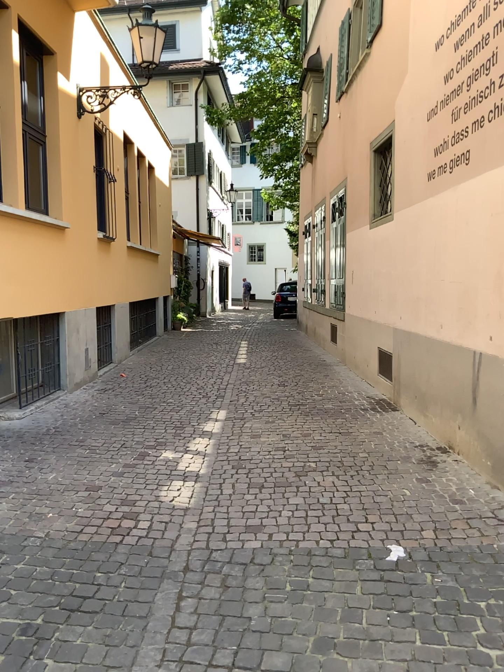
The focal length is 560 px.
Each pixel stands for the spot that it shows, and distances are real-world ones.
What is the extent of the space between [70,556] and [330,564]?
1388mm

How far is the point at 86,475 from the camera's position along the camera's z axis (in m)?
4.20

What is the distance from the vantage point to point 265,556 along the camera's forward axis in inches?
119

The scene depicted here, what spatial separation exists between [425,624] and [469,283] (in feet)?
8.79

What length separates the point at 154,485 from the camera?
13.3 ft

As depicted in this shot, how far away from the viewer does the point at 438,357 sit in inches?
192

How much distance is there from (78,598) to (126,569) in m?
0.32

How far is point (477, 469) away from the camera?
419cm

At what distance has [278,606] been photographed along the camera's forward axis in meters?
2.58

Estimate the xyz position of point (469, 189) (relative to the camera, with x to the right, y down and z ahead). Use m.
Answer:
(1.66, -1.11, 4.28)

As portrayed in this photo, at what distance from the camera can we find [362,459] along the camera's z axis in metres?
4.53

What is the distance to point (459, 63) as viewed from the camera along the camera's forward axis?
4.36m

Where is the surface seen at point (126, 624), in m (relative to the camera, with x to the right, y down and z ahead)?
(-0.55, 1.27, 2.44)

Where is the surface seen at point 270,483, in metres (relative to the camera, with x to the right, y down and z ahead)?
(0.13, 1.09, 4.10)

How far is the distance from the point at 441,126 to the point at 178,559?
12.9 feet

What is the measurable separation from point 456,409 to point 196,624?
290 cm

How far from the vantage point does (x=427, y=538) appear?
3170 millimetres
